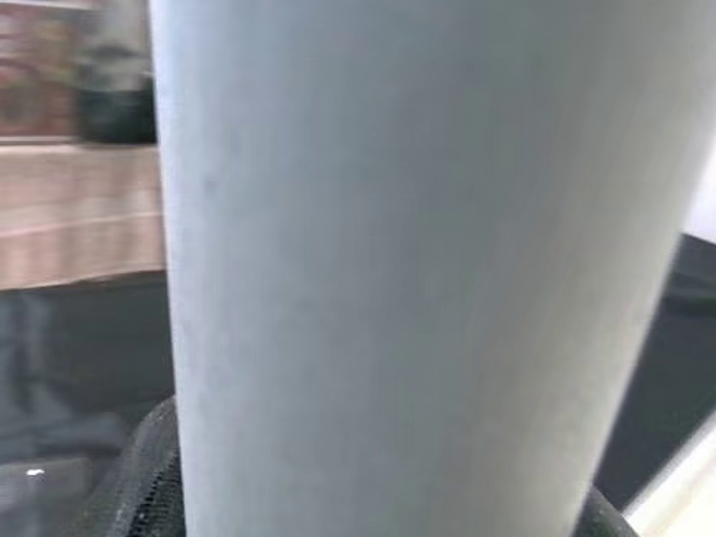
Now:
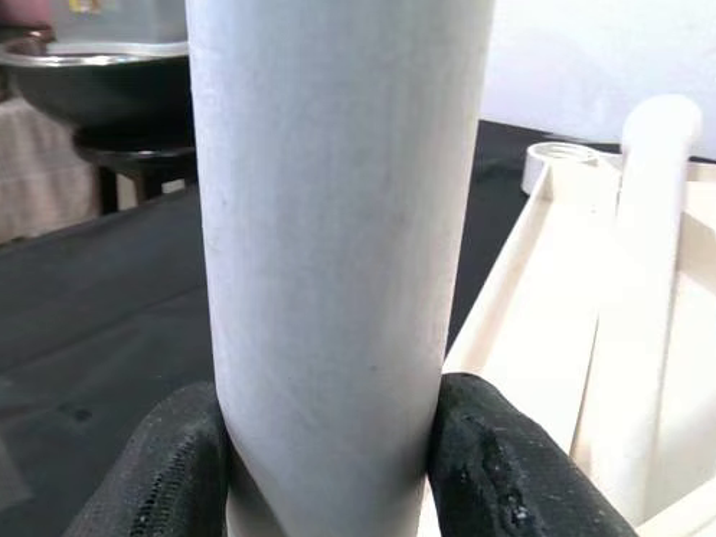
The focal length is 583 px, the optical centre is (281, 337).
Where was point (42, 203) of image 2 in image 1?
hidden
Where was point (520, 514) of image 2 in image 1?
on the gripper
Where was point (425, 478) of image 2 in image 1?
on the gripper
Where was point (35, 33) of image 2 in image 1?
hidden
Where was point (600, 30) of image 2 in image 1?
out of view
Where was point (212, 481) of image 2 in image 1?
on the gripper
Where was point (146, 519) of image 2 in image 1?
on the gripper
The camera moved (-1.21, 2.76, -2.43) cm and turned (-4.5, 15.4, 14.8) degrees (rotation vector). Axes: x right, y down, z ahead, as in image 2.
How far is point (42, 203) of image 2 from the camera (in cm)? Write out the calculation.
Same point in image 1: hidden, so can't triangulate
Estimated depth ≈ 91.6 cm
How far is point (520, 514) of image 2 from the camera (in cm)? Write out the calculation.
Same point in image 1: it moves with the camera, so can't triangulate
Estimated depth ≈ 6.3 cm
